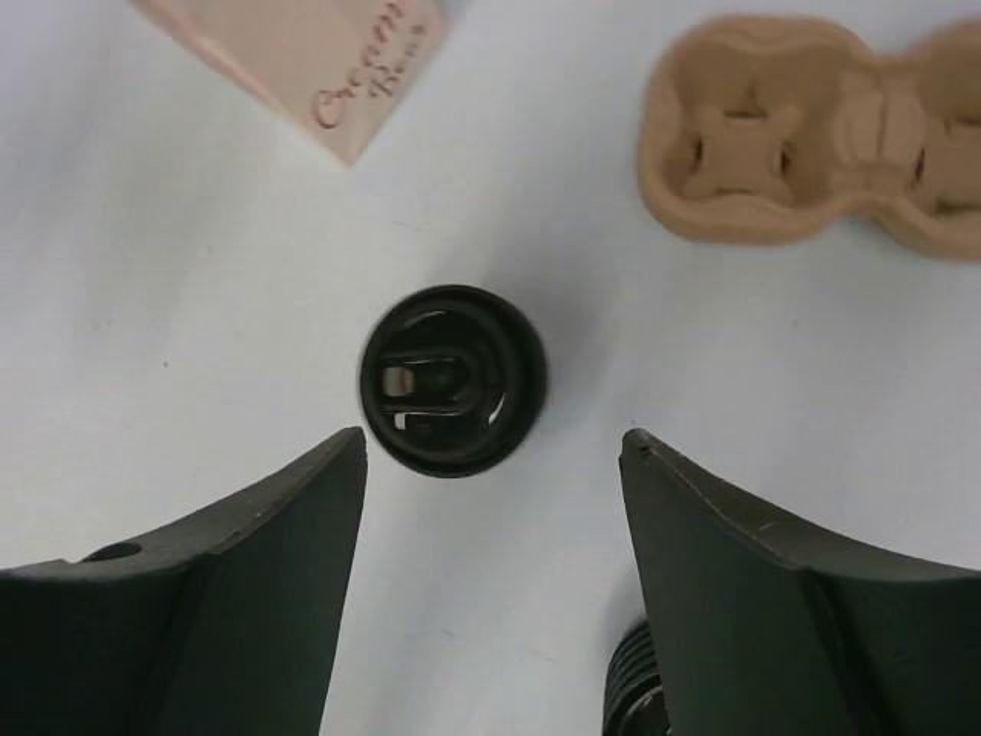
**Question:** In which direction, left or right, would the brown pulp cup carrier need to slide to be horizontally centred in this wrist-camera image?
**Answer:** left

**Question:** In this wrist-camera shot, is the black lid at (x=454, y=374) to the right or the left of the brown pulp cup carrier?
**Answer:** left

**Question:** Considering only the image's vertical axis, to reach the brown pulp cup carrier, which way does the black lid need to move?
**Answer:** up

**Question:** do the fingertips undershoot the black lid when the gripper goes 10 centimeters forward? Return a boolean.
**Answer:** false

**Question:** Assess: does a 10 centimeters forward motion of the gripper take the fingertips past the brown pulp cup carrier? Return a boolean.
**Answer:** false

